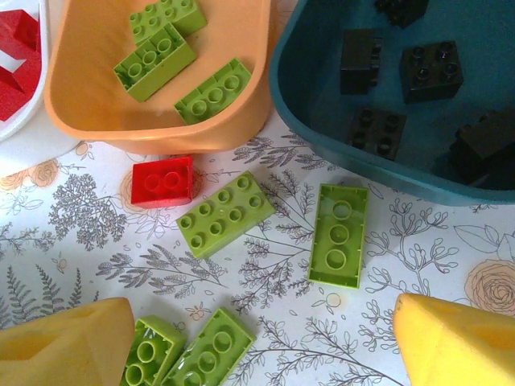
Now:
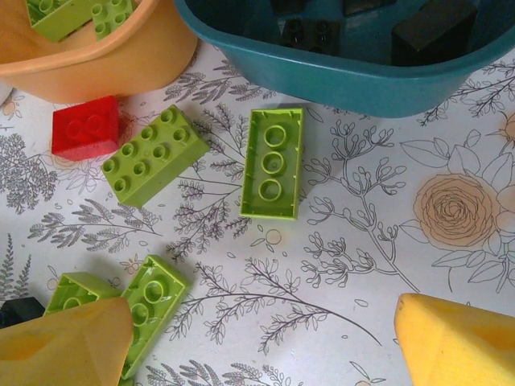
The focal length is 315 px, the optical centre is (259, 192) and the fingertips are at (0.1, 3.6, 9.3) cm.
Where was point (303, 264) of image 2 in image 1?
[361, 328]
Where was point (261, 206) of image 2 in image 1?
[326, 273]
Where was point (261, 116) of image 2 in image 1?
[329, 190]
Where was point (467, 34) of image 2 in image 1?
out of view
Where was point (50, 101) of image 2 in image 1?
[124, 150]
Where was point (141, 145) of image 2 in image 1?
[216, 205]
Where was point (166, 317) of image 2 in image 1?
[233, 367]
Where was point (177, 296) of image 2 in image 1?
[245, 349]
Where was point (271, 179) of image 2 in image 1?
[337, 249]
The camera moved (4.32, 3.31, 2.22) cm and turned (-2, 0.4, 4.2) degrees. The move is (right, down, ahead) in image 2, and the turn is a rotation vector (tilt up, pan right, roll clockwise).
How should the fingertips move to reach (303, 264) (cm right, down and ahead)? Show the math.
In image 1: (361, 328)
Lens distortion: small
Corrected for the turn = (361, 328) rotated by (2, -0.4, -4.2) degrees = (366, 307)
Parallax in x = 366 - 303 = 63 px
Pixels from centre = 366 - 259 = 107 px
Depth = (focal length * move right - pixels from centre * move ahead) / parallax = (315 * 4.32 - 107 * 2.22) / 63 = (1360.8 - 237.54) / 63 = 1123.26 / 63 = 17.8 cm
Right of the camera = (x - centre x) * depth / focal length = (303 - 259) * 17.8 / 315 = 2.5 cm
Down from the camera = (y - centre y) * depth / focal length = (264 - 192) * 17.8 / 315 = 4.1 cm
Offset = (right, down, depth) - fingertips = (2.5, 4.1, 17.8) - (0.1, 3.6, 9.3) = (2.4, 0.5, 8.5) cm
Would the fingertips close on that exact spot? no
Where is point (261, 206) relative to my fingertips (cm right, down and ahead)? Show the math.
In image 1: (326, 273)
Lens distortion: small
Corrected for the turn = (326, 273) rotated by (2, -0.4, -4.2) degrees = (328, 256)
Parallax in x = 328 - 261 = 67 px
Pixels from centre = 328 - 259 = 69 px
Depth = (focal length * move right - pixels from centre * move ahead) / parallax = (315 * 4.32 - 69 * 2.22) / 67 = (1360.8 - 153.18) / 67 = 1207.62 / 67 = 18.0 cm
Right of the camera = (x - centre x) * depth / focal length = (261 - 259) * 18.0 / 315 = 0.1 cm
Down from the camera = (y - centre y) * depth / focal length = (206 - 192) * 18.0 / 315 = 0.8 cm
Offset = (right, down, depth) - fingertips = (0.1, 0.8, 18.0) - (0.1, 3.6, 9.3) = (0.0, -2.8, 8.7) cm
Would the fingertips close on that exact spot? no
